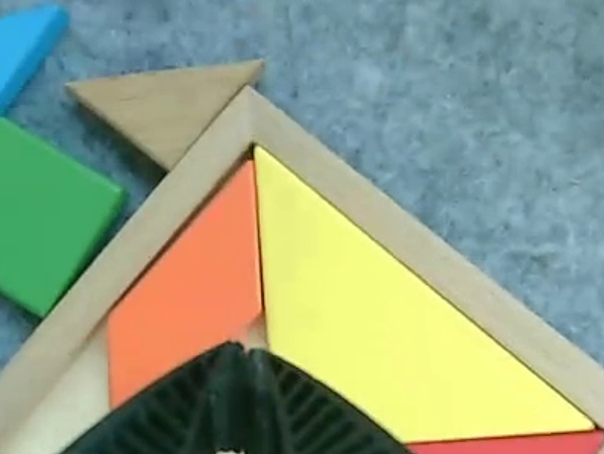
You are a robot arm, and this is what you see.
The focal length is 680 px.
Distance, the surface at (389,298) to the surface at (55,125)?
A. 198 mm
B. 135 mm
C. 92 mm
C. 92 mm
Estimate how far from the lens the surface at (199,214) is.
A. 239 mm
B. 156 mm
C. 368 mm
B. 156 mm
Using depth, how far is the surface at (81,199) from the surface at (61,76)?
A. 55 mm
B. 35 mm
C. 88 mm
B. 35 mm
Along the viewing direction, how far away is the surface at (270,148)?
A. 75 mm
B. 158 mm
B. 158 mm
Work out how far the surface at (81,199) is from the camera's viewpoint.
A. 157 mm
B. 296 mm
A. 157 mm
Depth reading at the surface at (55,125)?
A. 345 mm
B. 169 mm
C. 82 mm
B. 169 mm
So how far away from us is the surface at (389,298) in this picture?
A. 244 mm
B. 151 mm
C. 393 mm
B. 151 mm
